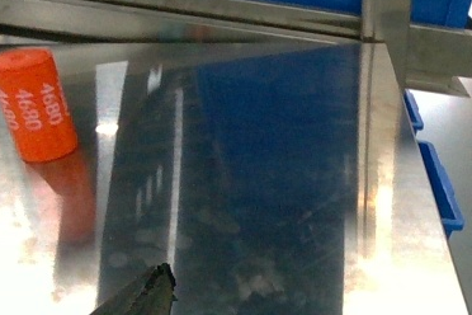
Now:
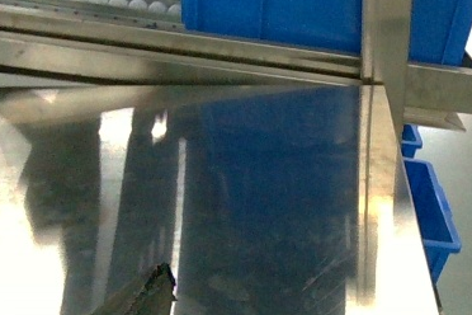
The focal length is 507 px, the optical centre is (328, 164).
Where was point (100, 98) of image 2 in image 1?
[90, 54]
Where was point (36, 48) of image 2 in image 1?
[21, 3]
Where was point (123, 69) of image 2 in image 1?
[113, 26]
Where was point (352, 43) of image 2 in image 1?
[352, 3]
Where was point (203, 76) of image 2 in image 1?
[197, 35]
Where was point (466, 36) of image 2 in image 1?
out of view
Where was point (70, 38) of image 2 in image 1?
out of view
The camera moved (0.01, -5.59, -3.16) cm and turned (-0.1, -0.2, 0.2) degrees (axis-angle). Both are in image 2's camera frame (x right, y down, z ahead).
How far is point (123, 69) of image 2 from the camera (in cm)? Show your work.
In image 1: (113, 26)
Lens distortion: small
Without the rotation = (113, 26) rotated by (0.1, 0.2, -0.2) degrees = (115, 26)
Shift in y = 26 - 69 = -43 px
Pixels from centre = 26 - 164 = -138 px
Depth = (focal length · move down - pixels from centre · move ahead) / shift = (507 · (-5.59) - (-138) · (-3.16)) / (-43) = (-2834.13 - 436.08) / (-43) = -3270.21 / (-43) = 76.1 cm
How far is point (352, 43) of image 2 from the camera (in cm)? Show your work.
In image 1: (352, 3)
Lens distortion: small
Without the rotation = (352, 3) rotated by (0.1, 0.2, -0.2) degrees = (353, 2)
Shift in y = 2 - 43 = -41 px
Pixels from centre = 2 - 164 = -162 px
Depth = (focal length · move down - pixels from centre · move ahead) / shift = (507 · (-5.59) - (-162) · (-3.16)) / (-41) = (-2834.13 - 511.92) / (-41) = -3346.05 / (-41) = 81.6 cm
